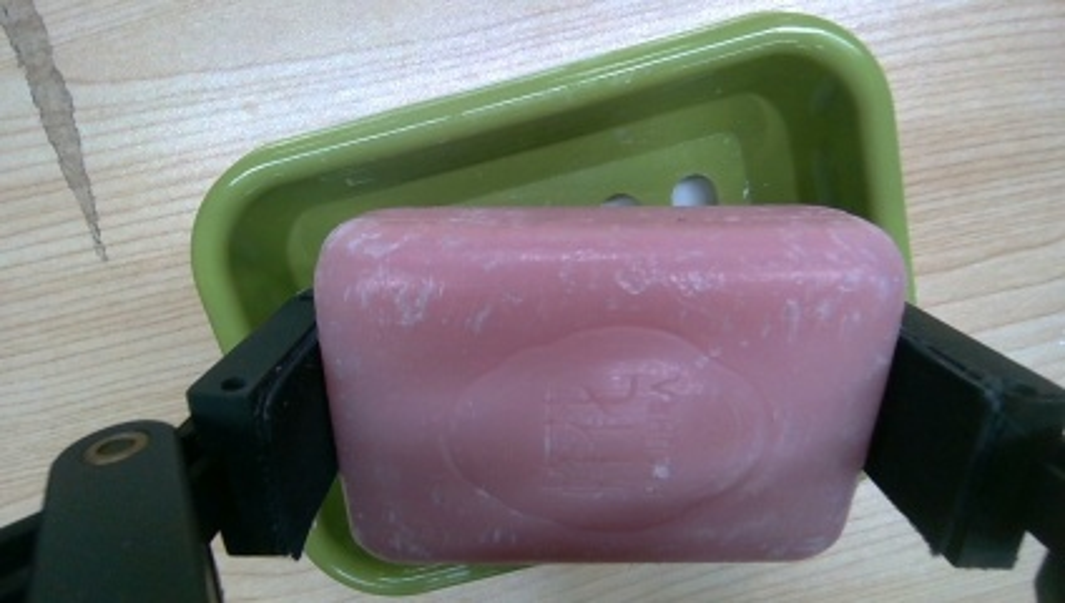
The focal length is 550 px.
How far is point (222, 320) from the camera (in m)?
0.10
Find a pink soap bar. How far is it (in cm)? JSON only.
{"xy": [609, 365], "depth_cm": 7.2}
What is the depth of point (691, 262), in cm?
6.8
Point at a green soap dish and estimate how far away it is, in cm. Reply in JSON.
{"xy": [744, 104], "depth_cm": 11.6}
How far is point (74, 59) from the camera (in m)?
0.12
